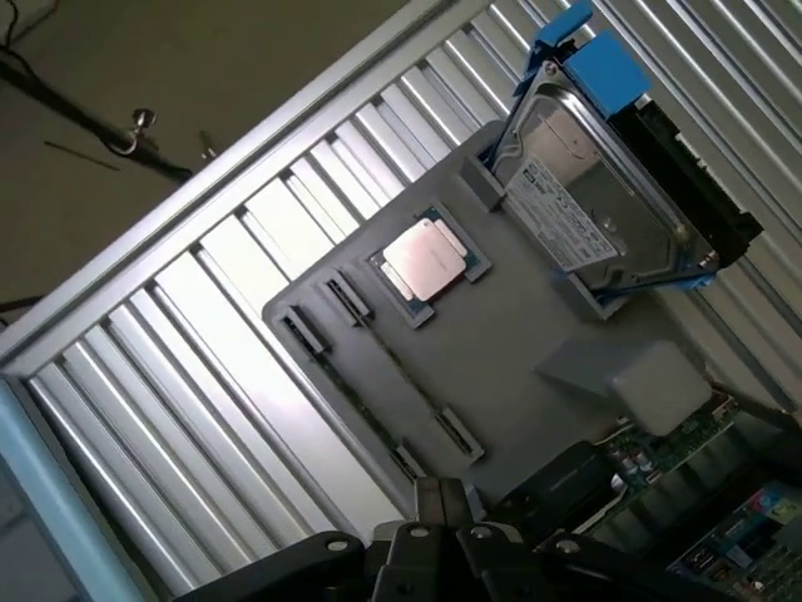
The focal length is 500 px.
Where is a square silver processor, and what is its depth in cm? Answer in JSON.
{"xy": [424, 260], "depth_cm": 31.1}
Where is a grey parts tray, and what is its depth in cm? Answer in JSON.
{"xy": [432, 381], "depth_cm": 32.1}
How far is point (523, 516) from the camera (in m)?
0.267
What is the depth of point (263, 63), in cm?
123.5
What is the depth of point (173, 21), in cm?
125.9
